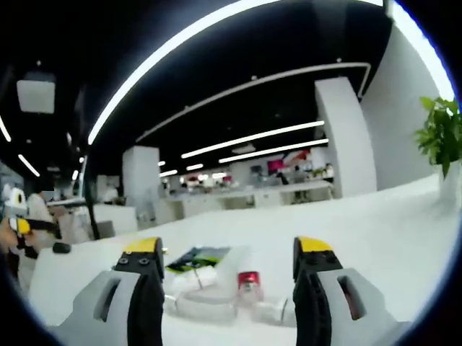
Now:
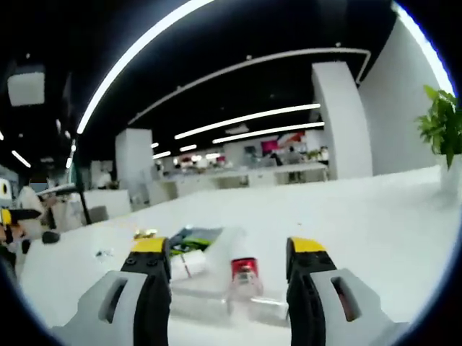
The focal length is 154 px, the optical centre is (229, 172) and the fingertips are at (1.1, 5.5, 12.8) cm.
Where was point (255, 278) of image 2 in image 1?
[257, 287]
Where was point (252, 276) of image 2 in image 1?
[255, 286]
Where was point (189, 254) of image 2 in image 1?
[200, 269]
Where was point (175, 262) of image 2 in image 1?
[189, 277]
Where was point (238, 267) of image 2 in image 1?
[243, 278]
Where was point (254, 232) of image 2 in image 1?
[260, 251]
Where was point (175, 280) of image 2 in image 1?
[189, 291]
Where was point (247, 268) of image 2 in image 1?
[251, 280]
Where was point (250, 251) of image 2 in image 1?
[255, 267]
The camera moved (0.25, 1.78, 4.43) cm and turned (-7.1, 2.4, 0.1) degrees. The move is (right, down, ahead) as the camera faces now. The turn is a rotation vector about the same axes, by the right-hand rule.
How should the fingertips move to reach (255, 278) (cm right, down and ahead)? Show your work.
Match in image 1: (257, 287)
Lens distortion: too large to triangulate
Estimated depth ≈ 15.3 cm
Right of the camera ≈ 3.3 cm
Down from the camera ≈ 13.0 cm
Offset = (right, down, depth) − fingertips = (3.3, 13.0, 15.3) − (1.1, 5.5, 12.8) = (2.2, 7.5, 2.5) cm
Between the fingers? no
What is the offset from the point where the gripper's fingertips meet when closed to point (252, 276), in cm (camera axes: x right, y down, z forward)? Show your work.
Match in image 1: (255, 286)
Lens distortion: too large to triangulate
Estimated depth ≈ 15.4 cm
Right of the camera ≈ 2.9 cm
Down from the camera ≈ 12.7 cm
Offset = (right, down, depth) − fingertips = (2.9, 12.7, 15.4) − (1.1, 5.5, 12.8) = (1.8, 7.2, 2.6) cm
Between the fingers? no
